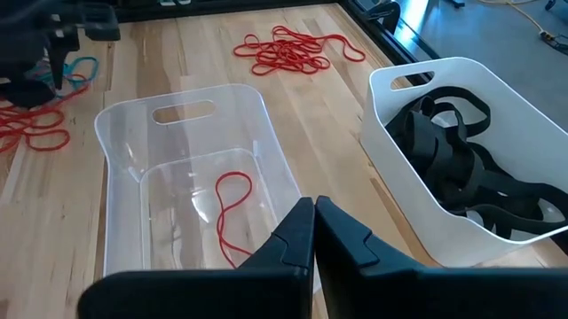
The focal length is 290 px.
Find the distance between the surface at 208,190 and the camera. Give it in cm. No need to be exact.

~29 cm

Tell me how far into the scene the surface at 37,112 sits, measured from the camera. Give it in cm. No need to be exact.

~34 cm

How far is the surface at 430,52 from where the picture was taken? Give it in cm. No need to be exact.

~216 cm

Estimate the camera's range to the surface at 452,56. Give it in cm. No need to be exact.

~214 cm

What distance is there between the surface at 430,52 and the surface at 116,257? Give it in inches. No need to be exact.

~96 in

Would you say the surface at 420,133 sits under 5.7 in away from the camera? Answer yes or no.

No

